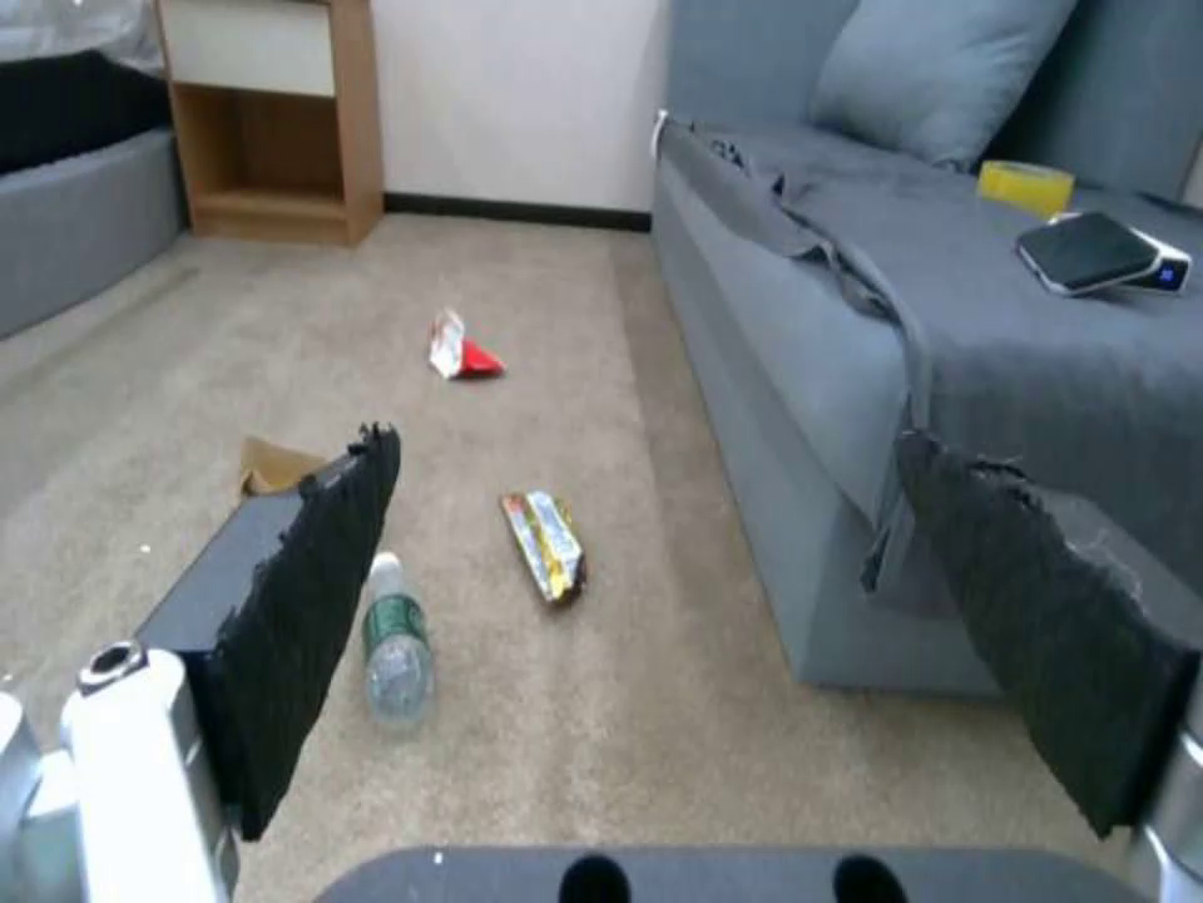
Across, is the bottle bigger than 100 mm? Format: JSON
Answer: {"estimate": false}
